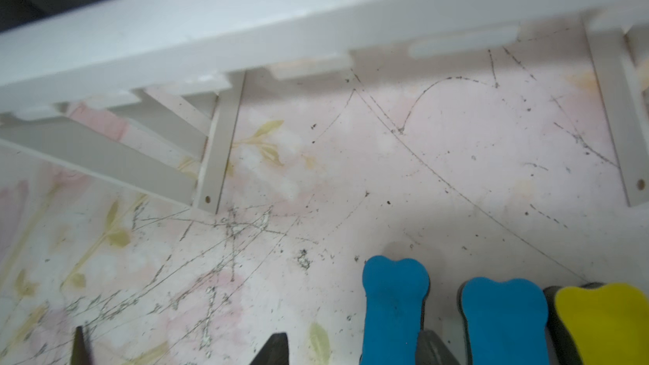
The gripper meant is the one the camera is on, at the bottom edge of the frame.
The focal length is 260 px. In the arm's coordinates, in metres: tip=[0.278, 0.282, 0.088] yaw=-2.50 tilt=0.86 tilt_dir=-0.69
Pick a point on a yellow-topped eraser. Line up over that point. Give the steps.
Yellow-topped eraser: at (614, 352)
Going straight down, the gripper lands at: (376, 332)
Error right in the picture ≈ 0.106 m
Error up in the picture ≈ -0.004 m
Picture right, in the arm's axes = (cos(yaw), sin(yaw)) = (cos(-2.50), sin(-2.50)) = (-0.801, -0.598)
Picture up, in the arm's axes = (-sin(yaw), cos(yaw)) = (0.598, -0.801)
Move = error right × picture right + error up × picture up = 0.106 × (-0.801, -0.598) + (-0.004) × (0.598, -0.801) = (-0.087, -0.060) m
Goal = tip + move = (0.278, 0.282) + (-0.087, -0.060) = (0.191, 0.222) m
Distance to move = √((-0.087)² + (-0.060)²) = 0.106 m
Lined up before the move (within 0.02 m)? 0.106 ≥ 0.02, so no
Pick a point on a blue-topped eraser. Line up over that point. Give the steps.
Blue-topped eraser: at (392, 331)
Going straight down, the gripper lands at: (376, 332)
Error right in the picture ≈ 0.009 m
Error up in the picture ≈ 0.001 m
Picture right, in the arm's axes = (cos(yaw), sin(yaw)) = (cos(-2.50), sin(-2.50)) = (-0.801, -0.598)
Picture up, in the arm's axes = (-sin(yaw), cos(yaw)) = (0.598, -0.801)
Move = error right × picture right + error up × picture up = 0.009 × (-0.801, -0.598) + 0.001 × (0.598, -0.801) = (-0.007, -0.006) m
Goal = tip + move = (0.278, 0.282) + (-0.007, -0.006) = (0.271, 0.276) m
Distance to move = √((-0.007)² + (-0.006)²) = 0.009 m
Lined up before the move (within 0.02 m)? 0.009 < 0.02, so yes
